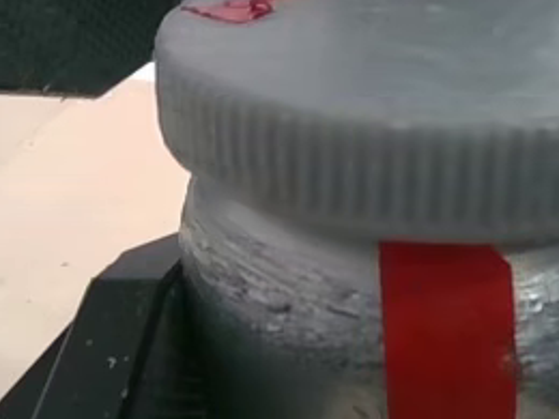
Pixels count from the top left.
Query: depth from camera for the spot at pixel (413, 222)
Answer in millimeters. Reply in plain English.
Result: In this image, the depth of the spot at pixel (413, 222) is roughly 60 millimeters.
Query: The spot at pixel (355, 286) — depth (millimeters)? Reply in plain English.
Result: In this image, the depth of the spot at pixel (355, 286) is roughly 64 millimeters.
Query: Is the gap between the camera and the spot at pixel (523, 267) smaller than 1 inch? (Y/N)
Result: N
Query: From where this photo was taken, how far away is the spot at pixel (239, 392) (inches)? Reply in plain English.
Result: In camera coordinates, the spot at pixel (239, 392) has a depth of 3.0 inches.
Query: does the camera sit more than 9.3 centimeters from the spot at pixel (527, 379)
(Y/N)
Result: N
